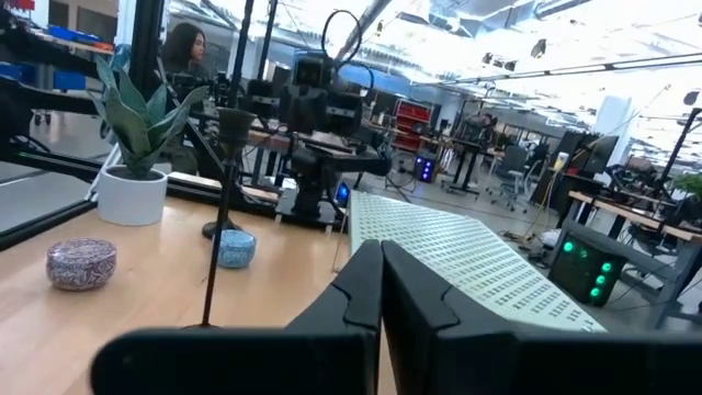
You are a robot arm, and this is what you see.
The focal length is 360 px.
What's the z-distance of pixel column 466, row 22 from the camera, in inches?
It's 193.5 inches away.

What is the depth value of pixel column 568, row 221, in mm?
That's 3442 millimeters.

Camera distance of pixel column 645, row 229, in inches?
122.5 inches from the camera.

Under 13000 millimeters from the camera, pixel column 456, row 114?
Yes.

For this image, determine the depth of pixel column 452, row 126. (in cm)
I'd estimate 543.7 centimeters.

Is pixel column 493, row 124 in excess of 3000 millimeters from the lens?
Yes.

